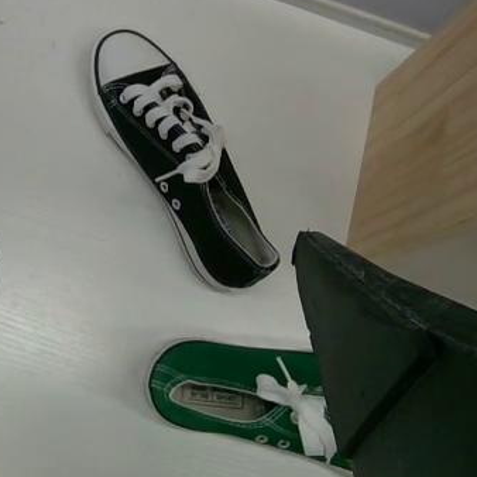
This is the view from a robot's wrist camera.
### In this photo, which way should my eyes move to go from the green shoe seen at x=260, y=395 to the black shoe seen at x=150, y=109, right or left? Format: JSON
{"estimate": "left"}

### Which way should I push the green shoe seen at x=260, y=395 to get it closer to the black shoe seen at x=150, y=109: left or right, from the camera's view? Format: JSON
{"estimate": "left"}

